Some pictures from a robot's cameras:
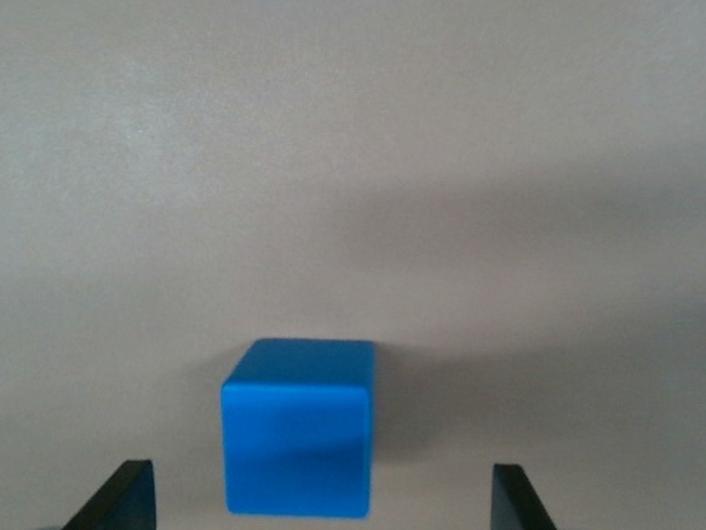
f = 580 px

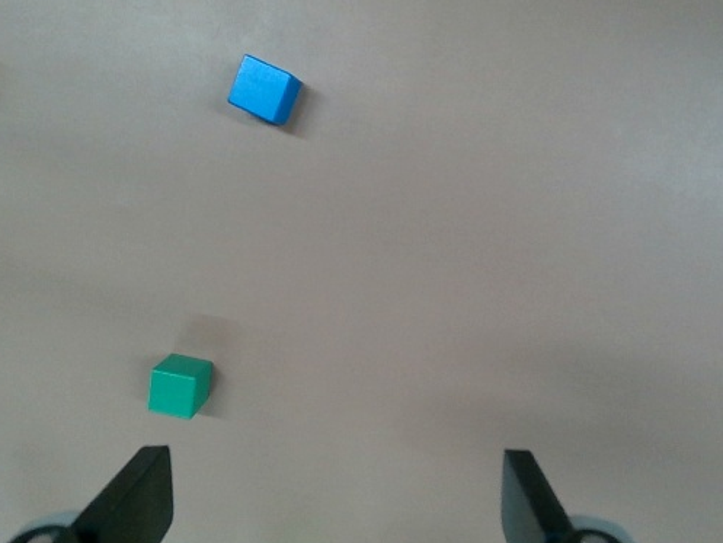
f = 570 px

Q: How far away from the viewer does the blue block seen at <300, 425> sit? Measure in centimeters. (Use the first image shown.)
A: 18.9cm
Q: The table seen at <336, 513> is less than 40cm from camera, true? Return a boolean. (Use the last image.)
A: False
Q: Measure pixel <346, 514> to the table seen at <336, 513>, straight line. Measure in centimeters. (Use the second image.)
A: 1.2cm
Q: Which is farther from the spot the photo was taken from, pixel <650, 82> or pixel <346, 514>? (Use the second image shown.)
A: Pixel <346, 514>
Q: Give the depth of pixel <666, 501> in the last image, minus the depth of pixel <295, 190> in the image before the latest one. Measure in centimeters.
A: 40.7cm
